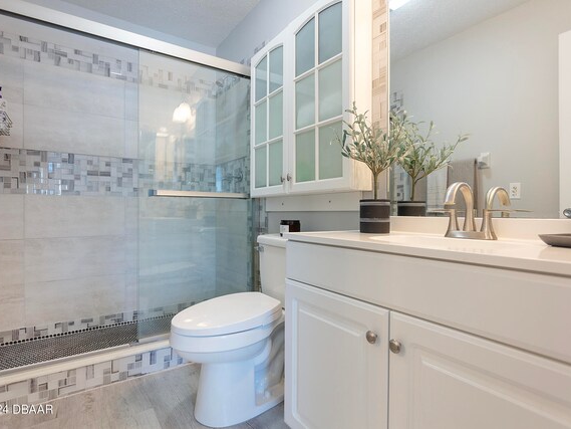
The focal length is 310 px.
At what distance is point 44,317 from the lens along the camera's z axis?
7.06ft

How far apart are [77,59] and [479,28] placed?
8.44 ft

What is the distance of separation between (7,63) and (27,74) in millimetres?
108

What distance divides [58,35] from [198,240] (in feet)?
5.80

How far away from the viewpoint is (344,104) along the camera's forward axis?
140 cm

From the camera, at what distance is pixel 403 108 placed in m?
1.33

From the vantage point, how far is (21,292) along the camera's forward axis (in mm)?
2089

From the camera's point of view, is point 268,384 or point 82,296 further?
point 82,296

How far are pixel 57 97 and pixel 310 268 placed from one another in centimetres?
230

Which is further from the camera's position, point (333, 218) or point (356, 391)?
point (333, 218)

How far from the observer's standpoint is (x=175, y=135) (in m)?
2.07

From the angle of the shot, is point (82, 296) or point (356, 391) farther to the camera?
point (82, 296)

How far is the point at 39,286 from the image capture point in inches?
84.6

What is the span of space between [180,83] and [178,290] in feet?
4.54

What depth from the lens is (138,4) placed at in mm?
2299

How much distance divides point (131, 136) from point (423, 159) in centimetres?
217

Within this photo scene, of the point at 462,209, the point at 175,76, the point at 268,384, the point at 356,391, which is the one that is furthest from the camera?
the point at 175,76

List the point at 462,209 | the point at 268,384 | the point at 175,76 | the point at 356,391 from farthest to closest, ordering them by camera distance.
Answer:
the point at 175,76 > the point at 268,384 > the point at 462,209 > the point at 356,391

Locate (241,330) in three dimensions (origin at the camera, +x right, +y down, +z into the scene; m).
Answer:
(-0.18, 0.48, 1.29)

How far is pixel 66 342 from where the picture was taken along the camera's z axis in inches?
80.6

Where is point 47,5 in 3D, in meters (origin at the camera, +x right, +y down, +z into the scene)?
(-1.68, -1.48, 2.24)

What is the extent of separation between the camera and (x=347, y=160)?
55.1 inches

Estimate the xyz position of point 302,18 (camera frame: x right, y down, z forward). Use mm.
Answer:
(93, -1046, 1656)
